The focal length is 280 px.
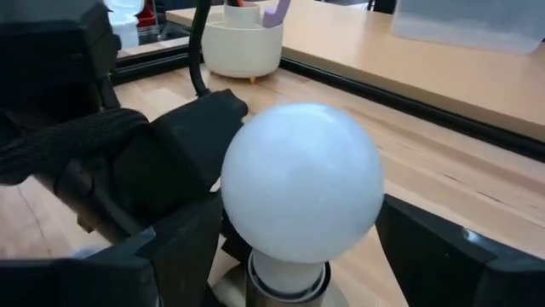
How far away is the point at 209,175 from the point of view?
107 mm

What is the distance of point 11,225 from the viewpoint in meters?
0.226

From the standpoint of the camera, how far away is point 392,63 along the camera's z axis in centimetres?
59.4

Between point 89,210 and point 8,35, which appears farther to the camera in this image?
point 89,210

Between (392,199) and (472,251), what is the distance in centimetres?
3.6

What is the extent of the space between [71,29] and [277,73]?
467mm

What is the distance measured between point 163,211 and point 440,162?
368 mm

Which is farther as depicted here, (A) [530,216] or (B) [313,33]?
(B) [313,33]

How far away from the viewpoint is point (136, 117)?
12.2cm

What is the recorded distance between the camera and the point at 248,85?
498mm

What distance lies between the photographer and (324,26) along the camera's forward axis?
0.834 m

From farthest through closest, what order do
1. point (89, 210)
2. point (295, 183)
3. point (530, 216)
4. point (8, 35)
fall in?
point (530, 216) > point (89, 210) > point (8, 35) > point (295, 183)

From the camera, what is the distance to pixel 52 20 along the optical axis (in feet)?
0.375

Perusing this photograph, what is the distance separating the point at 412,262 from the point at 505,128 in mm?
508

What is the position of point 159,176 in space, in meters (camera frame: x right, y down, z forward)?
(-0.048, 0.011, 0.115)

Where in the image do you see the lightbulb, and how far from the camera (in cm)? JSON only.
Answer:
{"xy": [299, 179], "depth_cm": 8.4}

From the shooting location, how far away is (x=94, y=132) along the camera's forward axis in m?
0.110

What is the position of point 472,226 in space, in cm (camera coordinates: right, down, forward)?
(20.8, 7.8, 28.1)
